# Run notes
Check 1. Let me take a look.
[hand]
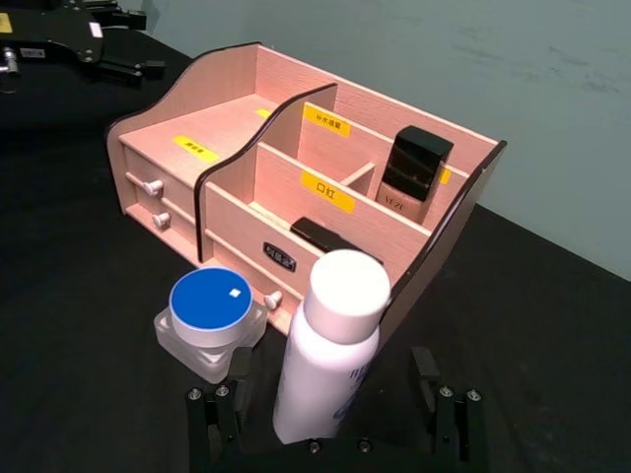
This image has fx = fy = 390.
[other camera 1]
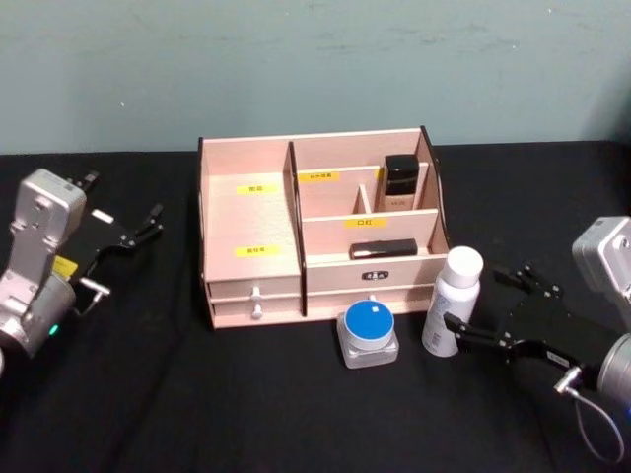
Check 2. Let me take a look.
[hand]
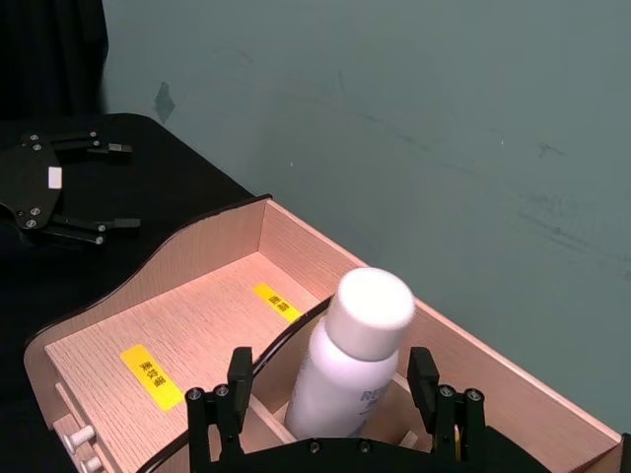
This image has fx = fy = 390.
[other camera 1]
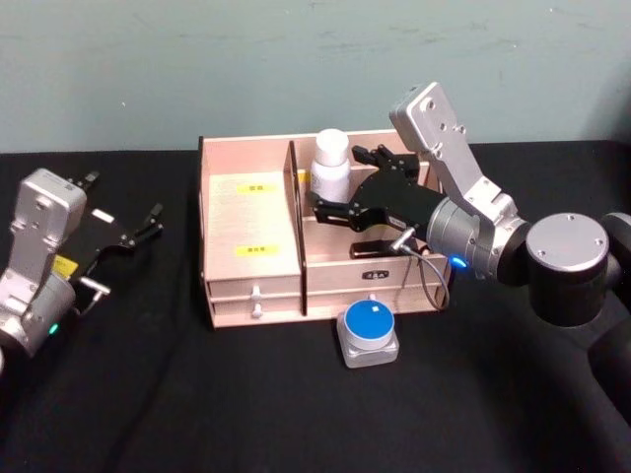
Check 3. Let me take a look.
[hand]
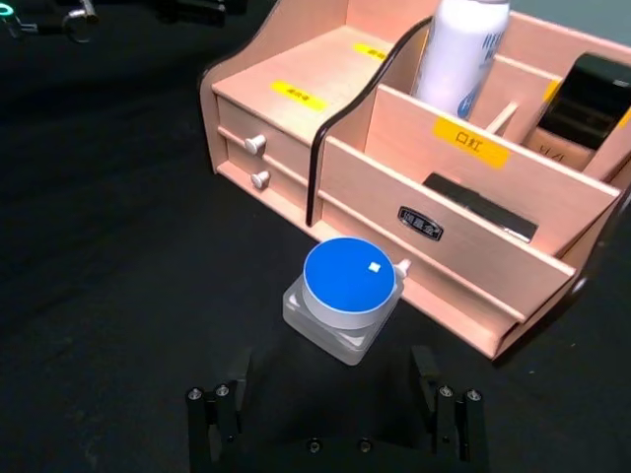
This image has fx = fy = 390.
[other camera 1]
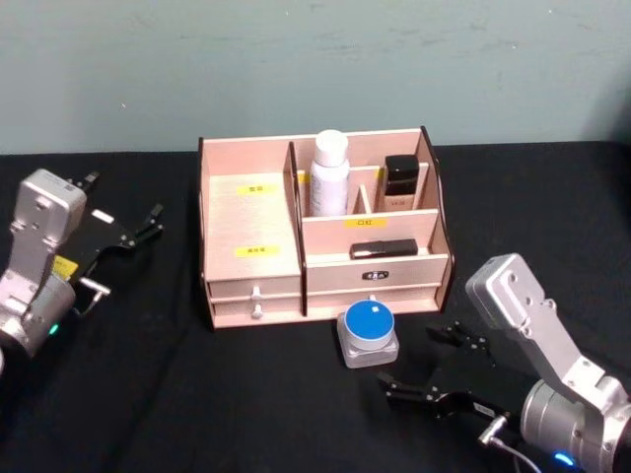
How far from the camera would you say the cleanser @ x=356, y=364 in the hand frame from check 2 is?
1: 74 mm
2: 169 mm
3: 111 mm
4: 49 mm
2
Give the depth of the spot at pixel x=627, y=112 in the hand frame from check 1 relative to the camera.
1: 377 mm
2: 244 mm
1
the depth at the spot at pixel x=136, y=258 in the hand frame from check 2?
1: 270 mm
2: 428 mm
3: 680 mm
2
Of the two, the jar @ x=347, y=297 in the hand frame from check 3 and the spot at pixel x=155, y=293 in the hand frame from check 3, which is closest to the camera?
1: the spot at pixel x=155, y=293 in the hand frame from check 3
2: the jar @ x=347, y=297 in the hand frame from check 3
2
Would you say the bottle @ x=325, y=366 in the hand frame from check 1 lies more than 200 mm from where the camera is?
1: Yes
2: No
2
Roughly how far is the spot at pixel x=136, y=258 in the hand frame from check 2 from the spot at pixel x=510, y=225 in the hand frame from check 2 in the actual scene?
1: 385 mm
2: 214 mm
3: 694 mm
1
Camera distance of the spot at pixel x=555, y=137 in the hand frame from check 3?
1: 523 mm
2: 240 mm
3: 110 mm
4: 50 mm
2
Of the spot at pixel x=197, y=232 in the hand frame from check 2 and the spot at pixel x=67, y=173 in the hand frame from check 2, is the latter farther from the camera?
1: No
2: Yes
2
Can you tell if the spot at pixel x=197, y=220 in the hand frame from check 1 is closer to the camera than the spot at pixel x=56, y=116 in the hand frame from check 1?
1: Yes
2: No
1
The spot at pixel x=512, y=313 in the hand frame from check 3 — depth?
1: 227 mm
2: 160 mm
1
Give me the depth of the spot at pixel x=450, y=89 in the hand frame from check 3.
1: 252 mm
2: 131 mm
1
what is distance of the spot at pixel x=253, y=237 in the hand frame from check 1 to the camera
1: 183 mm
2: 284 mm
2
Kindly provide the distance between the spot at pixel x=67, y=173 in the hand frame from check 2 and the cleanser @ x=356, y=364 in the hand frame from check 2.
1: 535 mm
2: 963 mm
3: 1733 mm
1
